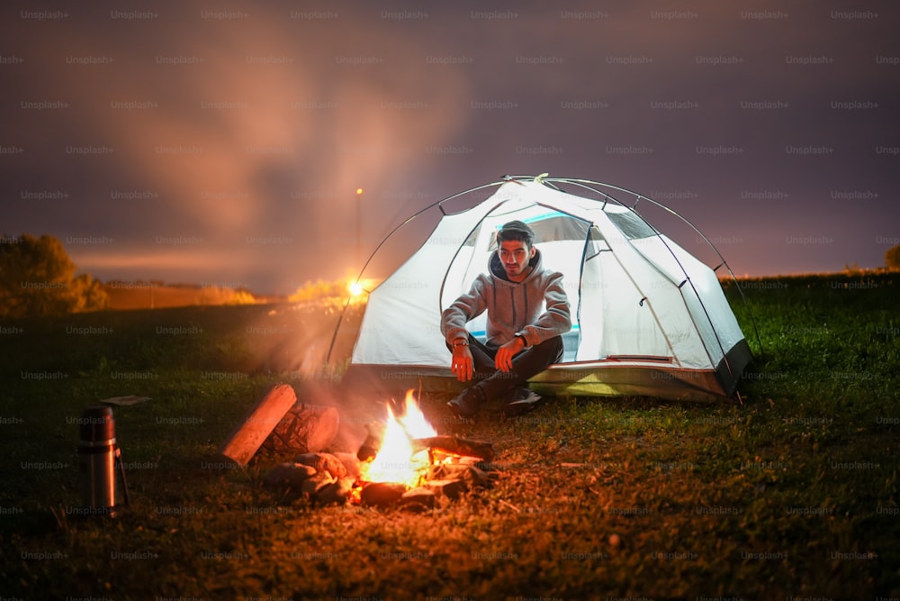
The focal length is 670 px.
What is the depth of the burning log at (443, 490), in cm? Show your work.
Edge pixels: (424, 487), (466, 486)
Real span ≈ 27.1 cm
Span in pixels = √((466 − 424)² + (487 − 486)²) = 42 px
Distance from the camera = focal length × real span ÷ span in pixels = 670 × 27.1 ÷ 42 = 432.3 cm
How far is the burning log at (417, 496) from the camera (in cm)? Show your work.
Edge pixels: (400, 497), (435, 497)
Real span ≈ 21.9 cm
Span in pixels = 435 − 400 = 35 px
Distance from the camera = focal length × real span ÷ span in pixels = 670 × 21.9 ÷ 35 = 419.2 cm
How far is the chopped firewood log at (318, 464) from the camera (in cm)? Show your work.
Edge pixels: (297, 455), (347, 475)
Real span ≈ 38.4 cm
Span in pixels = √((347 − 297)² + (475 − 455)²) = 54 px
Distance from the camera = focal length × real span ÷ span in pixels = 670 × 38.4 ÷ 54 = 476.4 cm
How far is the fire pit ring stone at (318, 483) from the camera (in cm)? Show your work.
Edge pixels: (302, 493), (330, 474)
Real span ≈ 22.2 cm
Span in pixels = √((330 − 302)² + (493 − 474)²) = 34 px
Distance from the camera = focal length × real span ÷ span in pixels = 670 × 22.2 ÷ 34 = 437.5 cm
